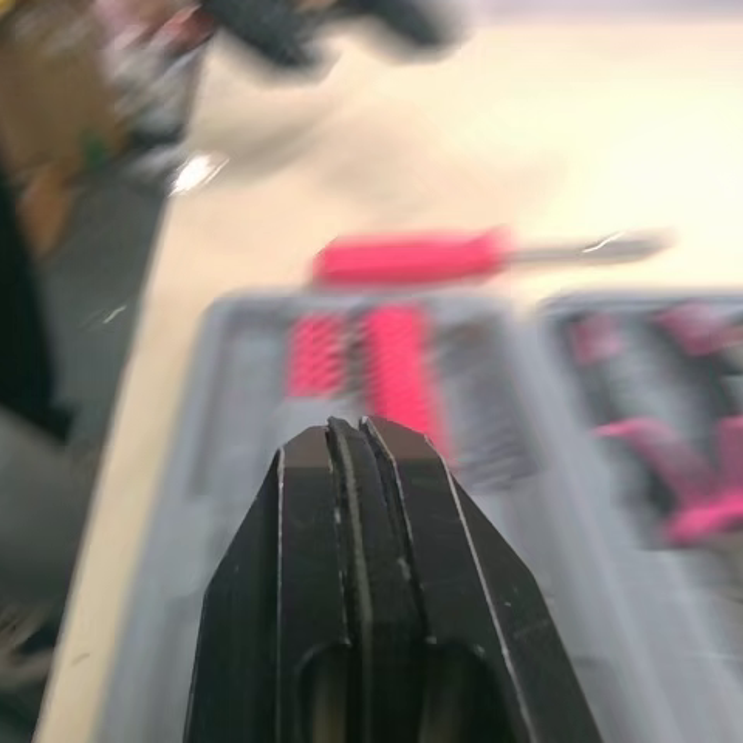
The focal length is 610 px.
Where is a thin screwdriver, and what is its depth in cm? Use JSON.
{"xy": [427, 256], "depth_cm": 27.9}
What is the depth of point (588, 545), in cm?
16.5
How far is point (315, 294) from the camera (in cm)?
26.1
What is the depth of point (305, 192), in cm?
36.1
